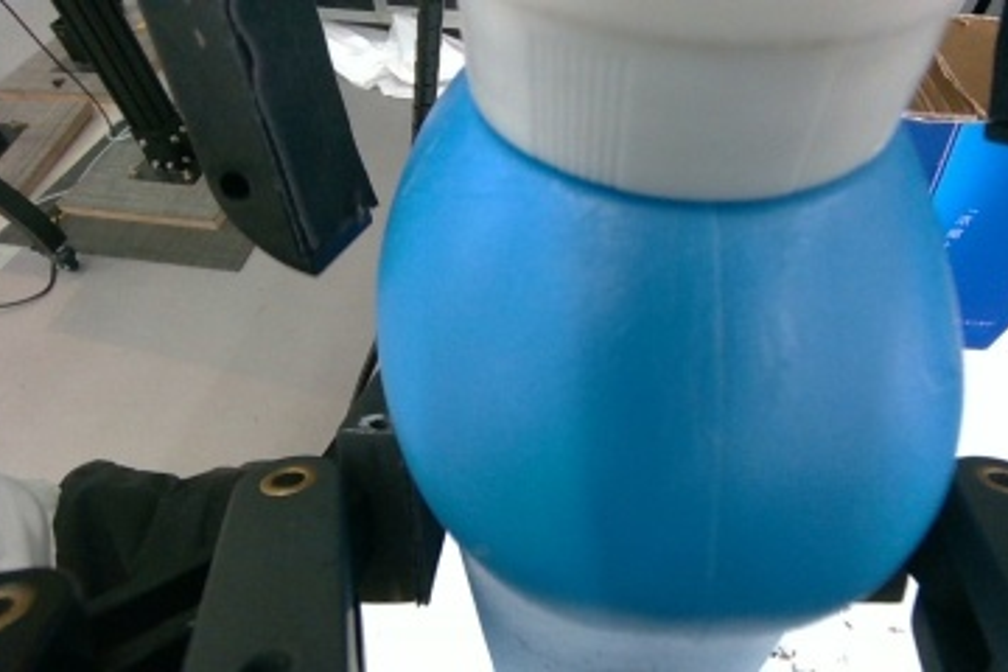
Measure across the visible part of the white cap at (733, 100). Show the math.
True size ≈ 3.3 cm
Edge pixels: (480, 100), (905, 100)
Size in pixels = 905 - 480 = 425 px
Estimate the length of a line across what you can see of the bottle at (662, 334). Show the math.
True size ≈ 5.7 cm
Edge pixels: (382, 334), (956, 334)
Size in pixels = 956 - 382 = 574 px
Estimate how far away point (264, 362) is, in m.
1.208
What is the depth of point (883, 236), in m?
0.052
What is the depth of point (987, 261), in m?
0.336
